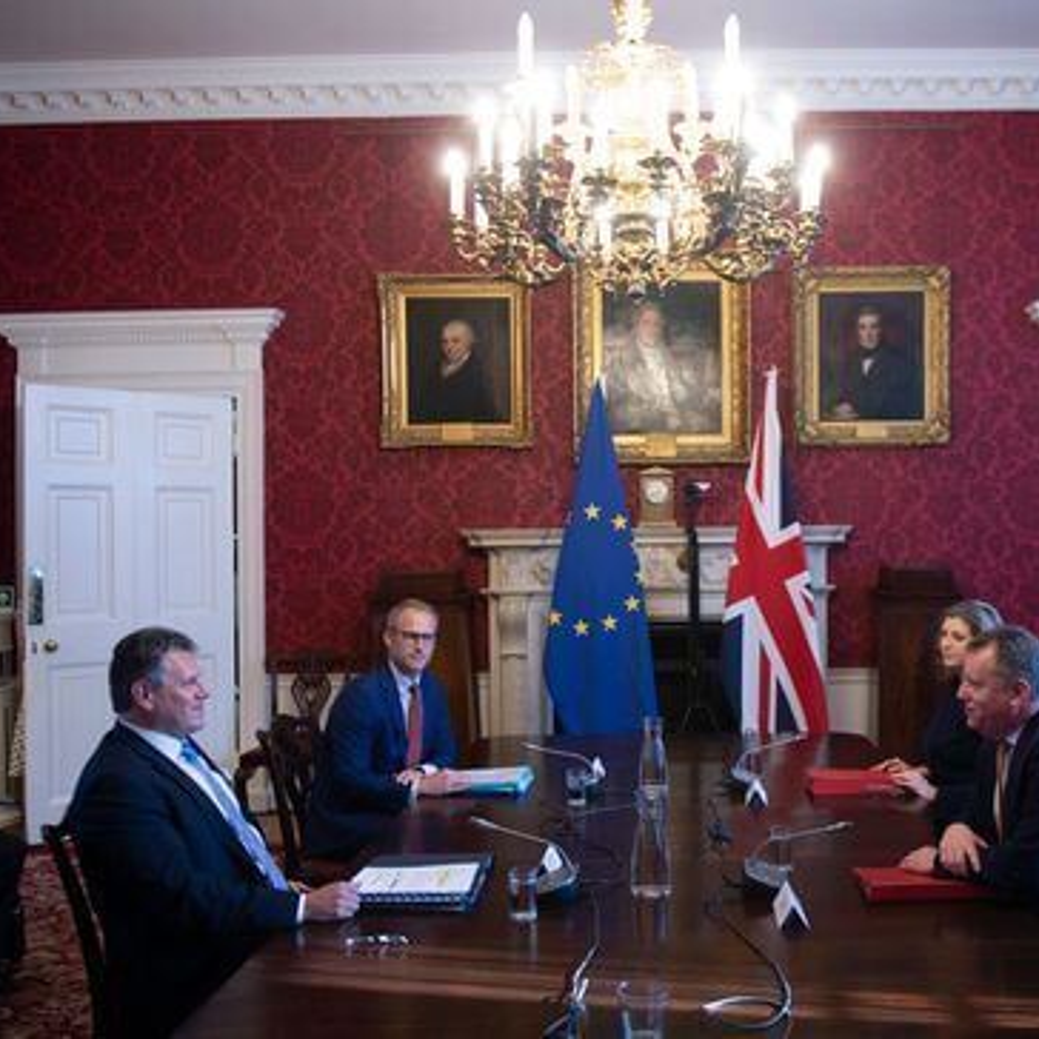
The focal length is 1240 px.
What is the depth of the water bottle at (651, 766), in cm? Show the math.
Opposite edges: (652, 718), (652, 804)
Physical size ≈ 19.3 cm
Size in the image = 804 - 718 = 86 px
Distance from the camera = focal length × physical size / size in the image = 1240 × 19.3 / 86 = 278.3 cm
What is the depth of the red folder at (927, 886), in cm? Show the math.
Opposite edges: (858, 886), (981, 886)
Physical size ≈ 24.5 cm
Size in the image = 981 - 858 = 123 px
Distance from the camera = focal length × physical size / size in the image = 1240 × 24.5 / 123 = 247.0 cm
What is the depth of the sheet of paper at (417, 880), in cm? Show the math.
Opposite edges: (352, 879), (481, 879)
Physical size ≈ 26.5 cm
Size in the image = 481 - 352 = 129 px
Distance from the camera = focal length × physical size / size in the image = 1240 × 26.5 / 129 = 254.7 cm
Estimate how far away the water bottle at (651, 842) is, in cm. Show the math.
Opposite edges: (646, 784), (651, 900)
Physical size ≈ 23.2 cm
Size in the image = √((651 - 646)² + (900 - 784)²) = 116 px
Distance from the camera = focal length × physical size / size in the image = 1240 × 23.2 / 116 = 248.0 cm
